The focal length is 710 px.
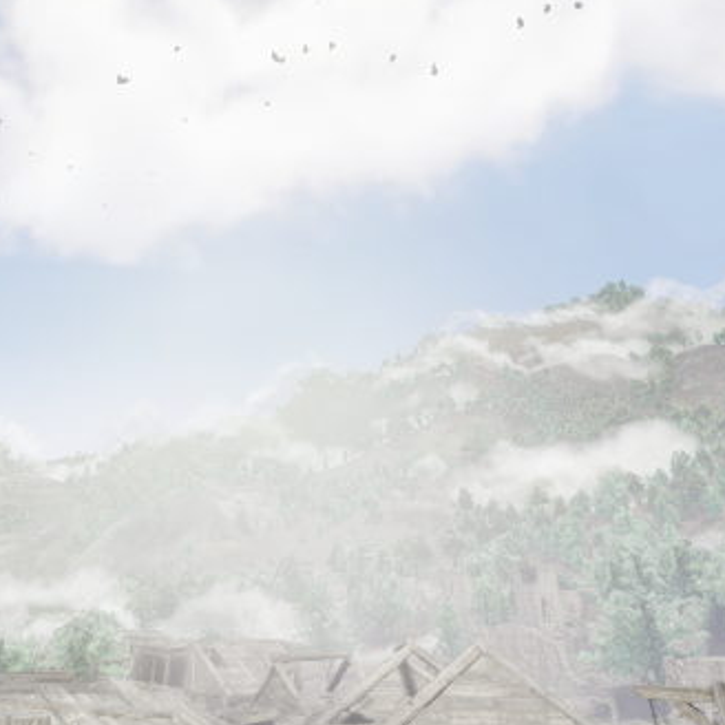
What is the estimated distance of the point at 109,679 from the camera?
14.8 metres

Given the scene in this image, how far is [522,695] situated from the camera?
25307 mm

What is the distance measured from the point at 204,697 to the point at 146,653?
635cm

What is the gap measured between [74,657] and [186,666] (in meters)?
25.4

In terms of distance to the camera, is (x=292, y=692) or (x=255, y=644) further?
(x=255, y=644)

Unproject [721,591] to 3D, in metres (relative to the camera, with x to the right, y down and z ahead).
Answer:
(31.66, 20.00, 77.86)

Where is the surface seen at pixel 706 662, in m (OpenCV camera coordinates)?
(20.53, 18.07, 53.65)

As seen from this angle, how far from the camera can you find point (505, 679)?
25.3m

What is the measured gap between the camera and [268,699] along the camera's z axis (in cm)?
4624

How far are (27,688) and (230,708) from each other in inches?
1381

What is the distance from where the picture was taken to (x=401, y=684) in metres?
38.0

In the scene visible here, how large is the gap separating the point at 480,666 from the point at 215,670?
33.5 metres

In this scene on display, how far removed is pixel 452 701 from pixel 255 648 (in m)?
36.5

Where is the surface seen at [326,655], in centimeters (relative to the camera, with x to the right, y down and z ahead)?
(-310, 1723, 4698)

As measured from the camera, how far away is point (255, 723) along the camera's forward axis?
43933mm

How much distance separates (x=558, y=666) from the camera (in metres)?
83.3

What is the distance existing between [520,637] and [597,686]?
984 centimetres

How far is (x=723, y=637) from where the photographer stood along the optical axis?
264 ft

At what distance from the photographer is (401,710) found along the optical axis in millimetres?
24446
